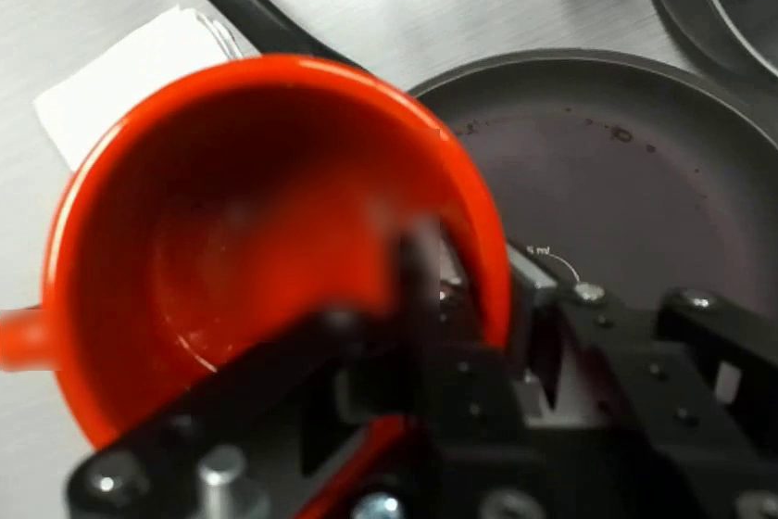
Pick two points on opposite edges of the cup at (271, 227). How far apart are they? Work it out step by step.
Real size ≈ 9.5 cm
Opposite edges: (42, 284), (479, 177)
Size in pixels = √((479 - 42)² + (284 - 177)²) = 450 px
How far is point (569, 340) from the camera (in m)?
0.11
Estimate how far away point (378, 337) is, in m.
0.12
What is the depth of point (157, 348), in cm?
18.8
